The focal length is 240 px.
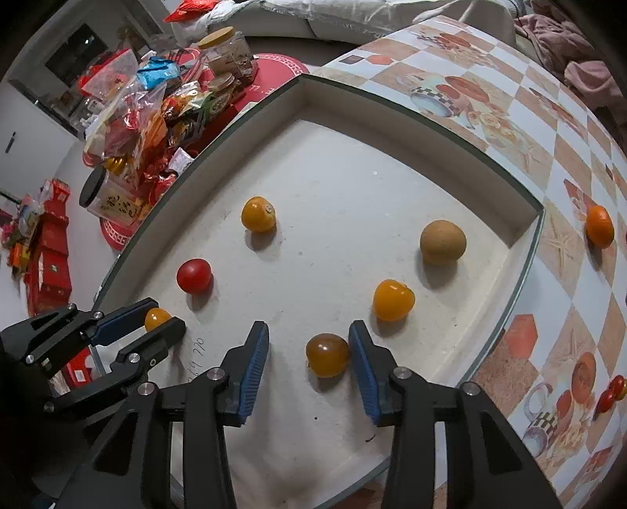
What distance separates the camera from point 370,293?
0.432 feet

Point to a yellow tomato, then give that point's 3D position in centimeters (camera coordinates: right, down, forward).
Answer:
(156, 318), at (-10.1, 3.4, 13.6)

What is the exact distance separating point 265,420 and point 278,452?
0.080ft

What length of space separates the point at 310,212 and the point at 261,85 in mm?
592

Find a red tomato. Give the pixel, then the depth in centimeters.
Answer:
[194, 275], 13.7 centimeters

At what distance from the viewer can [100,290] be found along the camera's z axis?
138 mm

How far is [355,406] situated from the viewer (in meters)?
0.117

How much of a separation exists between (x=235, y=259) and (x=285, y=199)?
52 mm

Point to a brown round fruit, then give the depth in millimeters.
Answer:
(443, 242), 109 millimeters

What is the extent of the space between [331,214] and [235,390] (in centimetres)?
11.5

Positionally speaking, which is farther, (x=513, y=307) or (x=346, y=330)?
(x=346, y=330)

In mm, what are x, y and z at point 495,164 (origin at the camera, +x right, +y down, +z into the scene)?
(115, -63, 104)

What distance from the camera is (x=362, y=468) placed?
9.2 cm

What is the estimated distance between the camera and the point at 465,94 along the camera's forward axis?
0.517 feet

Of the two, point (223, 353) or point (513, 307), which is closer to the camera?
point (513, 307)

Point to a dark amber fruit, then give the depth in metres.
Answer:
(327, 354), 0.108 metres

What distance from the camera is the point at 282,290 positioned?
0.465 ft

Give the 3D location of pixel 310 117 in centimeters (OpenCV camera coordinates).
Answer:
(0.3, -12.8, 17.8)

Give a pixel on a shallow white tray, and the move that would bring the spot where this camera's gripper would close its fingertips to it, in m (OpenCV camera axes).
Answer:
(392,144), offset (0.062, -0.128, 0.026)

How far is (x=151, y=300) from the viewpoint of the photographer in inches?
5.81

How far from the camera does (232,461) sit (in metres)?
0.118

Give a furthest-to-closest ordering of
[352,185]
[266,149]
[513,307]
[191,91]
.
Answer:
1. [191,91]
2. [266,149]
3. [352,185]
4. [513,307]

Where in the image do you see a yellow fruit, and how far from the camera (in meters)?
(393,299), 0.111 meters
